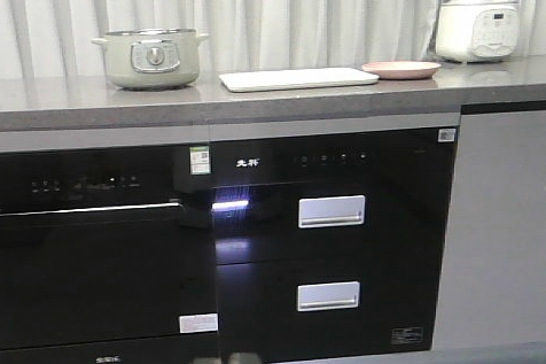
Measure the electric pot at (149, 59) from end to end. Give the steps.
True size ~ 23.3 cm
Endpoints: (104, 59), (197, 59)
Size in pixels = 197 - 104 = 93 px
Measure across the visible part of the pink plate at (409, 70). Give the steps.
True size ~ 18.6 cm
Endpoints: (363, 70), (437, 70)
Size in pixels = 437 - 363 = 74 px
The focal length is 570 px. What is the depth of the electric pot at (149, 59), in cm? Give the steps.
Distance from the camera = focal length * true size / size in pixels = 570 * 23.3 / 93 = 142.8 cm
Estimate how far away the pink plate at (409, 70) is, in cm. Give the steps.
Distance from the camera = focal length * true size / size in pixels = 570 * 18.6 / 74 = 143.3 cm
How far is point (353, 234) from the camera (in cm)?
142.0
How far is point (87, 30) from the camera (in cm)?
175.2
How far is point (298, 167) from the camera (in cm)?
133.5
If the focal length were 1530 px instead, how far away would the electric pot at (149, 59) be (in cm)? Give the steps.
Distance from the camera = focal length * true size / size in pixels = 1530 * 23.3 / 93 = 383.3 cm
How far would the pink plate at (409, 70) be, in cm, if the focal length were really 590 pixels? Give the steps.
Distance from the camera = focal length * true size / size in pixels = 590 * 18.6 / 74 = 148.3 cm
